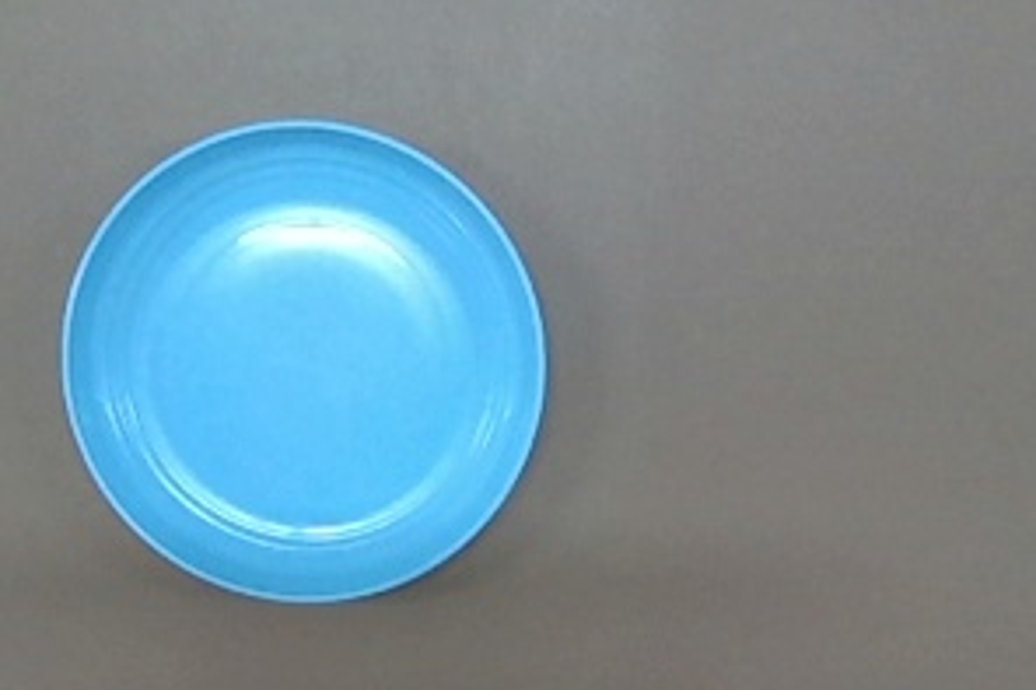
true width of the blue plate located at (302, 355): 7.8 inches.
